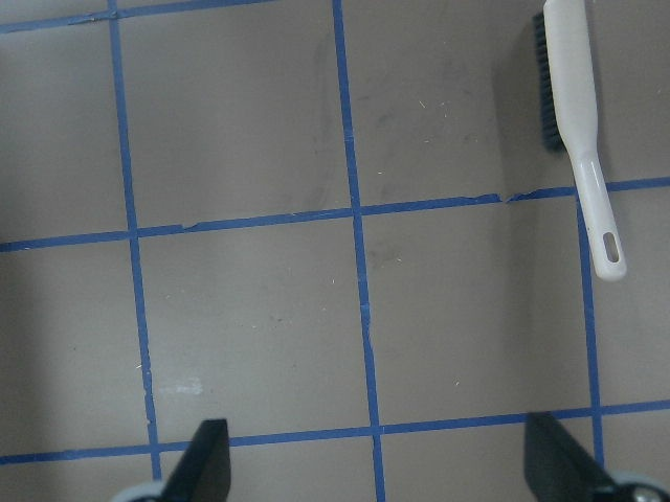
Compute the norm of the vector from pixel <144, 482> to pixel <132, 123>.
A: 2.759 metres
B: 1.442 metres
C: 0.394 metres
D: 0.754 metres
C
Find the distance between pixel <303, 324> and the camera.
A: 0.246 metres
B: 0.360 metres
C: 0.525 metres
C
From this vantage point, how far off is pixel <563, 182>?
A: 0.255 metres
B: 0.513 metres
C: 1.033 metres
B
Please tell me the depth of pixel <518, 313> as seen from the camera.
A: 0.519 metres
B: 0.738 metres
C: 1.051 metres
A
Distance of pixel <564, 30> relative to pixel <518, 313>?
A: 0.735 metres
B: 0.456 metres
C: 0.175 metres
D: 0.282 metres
D
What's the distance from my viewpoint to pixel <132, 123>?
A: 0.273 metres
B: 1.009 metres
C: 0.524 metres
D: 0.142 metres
C
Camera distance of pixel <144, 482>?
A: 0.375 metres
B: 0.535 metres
B
